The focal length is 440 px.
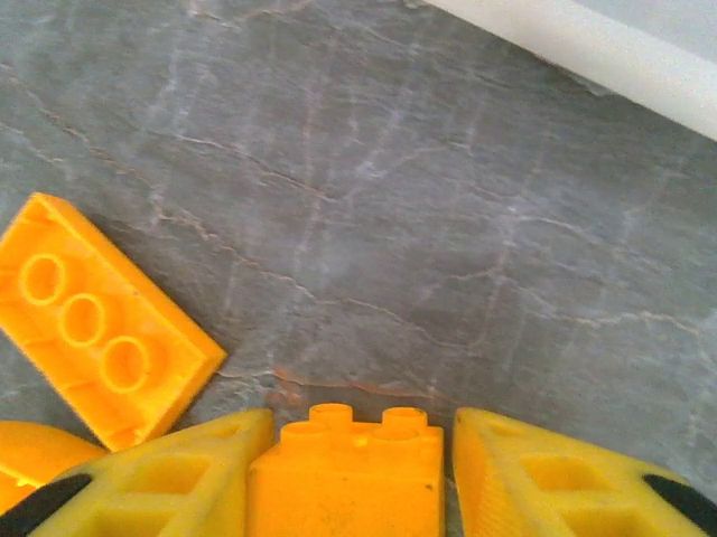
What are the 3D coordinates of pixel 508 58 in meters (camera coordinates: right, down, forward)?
(0.034, -0.048, 0.102)

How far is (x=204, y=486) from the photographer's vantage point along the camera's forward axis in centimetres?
6.1

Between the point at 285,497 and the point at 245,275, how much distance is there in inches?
2.16

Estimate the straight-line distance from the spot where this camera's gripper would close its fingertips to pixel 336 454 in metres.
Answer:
0.016

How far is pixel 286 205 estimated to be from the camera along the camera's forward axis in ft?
0.360

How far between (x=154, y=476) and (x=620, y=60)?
3.85 inches

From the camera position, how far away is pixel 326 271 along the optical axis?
0.347 ft

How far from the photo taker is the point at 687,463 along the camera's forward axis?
0.087 m

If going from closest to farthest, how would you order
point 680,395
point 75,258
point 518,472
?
point 518,472, point 680,395, point 75,258

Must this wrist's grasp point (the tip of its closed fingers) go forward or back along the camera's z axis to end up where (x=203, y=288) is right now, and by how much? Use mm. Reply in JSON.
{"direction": "forward", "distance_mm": 19}

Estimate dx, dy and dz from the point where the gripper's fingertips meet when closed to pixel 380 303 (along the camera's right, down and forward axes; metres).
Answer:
(0.004, -0.026, 0.009)

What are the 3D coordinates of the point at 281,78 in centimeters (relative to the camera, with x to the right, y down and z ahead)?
(-2.1, -4.8, 11.3)

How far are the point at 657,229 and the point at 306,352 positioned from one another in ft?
0.269

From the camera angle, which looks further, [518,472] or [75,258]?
[75,258]

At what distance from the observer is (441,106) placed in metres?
0.104

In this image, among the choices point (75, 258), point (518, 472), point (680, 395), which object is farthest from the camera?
point (75, 258)

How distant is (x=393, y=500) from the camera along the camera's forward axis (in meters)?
0.072

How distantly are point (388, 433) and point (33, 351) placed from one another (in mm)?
89

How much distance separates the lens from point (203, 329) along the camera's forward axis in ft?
0.364

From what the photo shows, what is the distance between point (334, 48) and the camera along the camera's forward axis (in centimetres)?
11.1

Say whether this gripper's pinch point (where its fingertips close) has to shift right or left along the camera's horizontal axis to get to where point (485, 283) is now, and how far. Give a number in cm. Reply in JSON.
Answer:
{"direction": "right", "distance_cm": 2.7}

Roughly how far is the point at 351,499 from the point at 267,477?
14 millimetres

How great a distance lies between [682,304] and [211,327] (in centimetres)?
10.7

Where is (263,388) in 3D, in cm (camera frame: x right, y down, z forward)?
(-2.4, 3.0, 10.6)

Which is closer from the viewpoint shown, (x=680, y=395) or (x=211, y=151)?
(x=680, y=395)

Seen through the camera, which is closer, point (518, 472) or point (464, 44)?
point (518, 472)

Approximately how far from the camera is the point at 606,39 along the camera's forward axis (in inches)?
2.63
